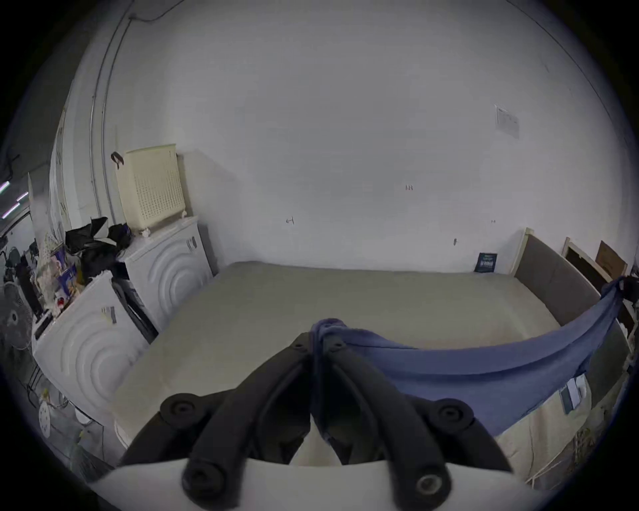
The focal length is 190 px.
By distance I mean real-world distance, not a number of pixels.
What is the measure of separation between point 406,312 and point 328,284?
40.0 cm

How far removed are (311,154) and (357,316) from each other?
0.79 metres

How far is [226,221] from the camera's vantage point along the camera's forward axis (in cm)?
111.7

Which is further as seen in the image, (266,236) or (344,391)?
(266,236)

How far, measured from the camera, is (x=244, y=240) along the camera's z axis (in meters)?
1.16

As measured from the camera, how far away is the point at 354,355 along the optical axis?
0.08 meters

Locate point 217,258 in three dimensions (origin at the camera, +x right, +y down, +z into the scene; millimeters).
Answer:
(-762, 17, 1276)

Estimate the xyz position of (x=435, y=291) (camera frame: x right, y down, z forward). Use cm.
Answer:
(58.4, 18.0, 83.1)

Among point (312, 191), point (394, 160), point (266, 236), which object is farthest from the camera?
point (266, 236)

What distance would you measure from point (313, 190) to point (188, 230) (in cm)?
77.1

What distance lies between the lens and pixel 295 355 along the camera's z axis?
8.4cm

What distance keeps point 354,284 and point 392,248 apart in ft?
1.01

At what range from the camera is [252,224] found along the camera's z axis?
43.26 inches

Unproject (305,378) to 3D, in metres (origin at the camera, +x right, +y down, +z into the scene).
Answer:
(-0.007, 0.061, 0.082)

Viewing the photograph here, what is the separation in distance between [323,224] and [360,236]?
212 millimetres

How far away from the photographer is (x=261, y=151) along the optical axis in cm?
88.9

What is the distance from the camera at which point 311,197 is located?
3.175 ft

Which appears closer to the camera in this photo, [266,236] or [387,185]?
[387,185]

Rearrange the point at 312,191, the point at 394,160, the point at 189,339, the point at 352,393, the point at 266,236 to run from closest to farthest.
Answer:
the point at 352,393, the point at 189,339, the point at 394,160, the point at 312,191, the point at 266,236

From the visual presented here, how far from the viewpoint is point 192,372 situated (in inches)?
18.75

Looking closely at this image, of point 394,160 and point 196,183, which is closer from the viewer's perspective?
point 394,160

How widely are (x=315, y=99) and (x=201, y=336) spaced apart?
3.926 ft

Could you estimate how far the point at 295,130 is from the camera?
0.81m
